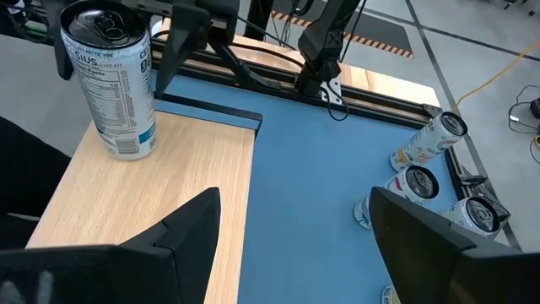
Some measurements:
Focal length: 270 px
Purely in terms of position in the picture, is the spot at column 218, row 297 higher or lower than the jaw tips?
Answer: lower
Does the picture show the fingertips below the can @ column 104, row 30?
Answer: yes
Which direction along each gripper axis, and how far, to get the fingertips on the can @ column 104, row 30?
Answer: left by 0.127 metres; up by 0.069 metres; forward by 0.107 metres
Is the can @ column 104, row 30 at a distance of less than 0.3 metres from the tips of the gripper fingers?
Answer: yes
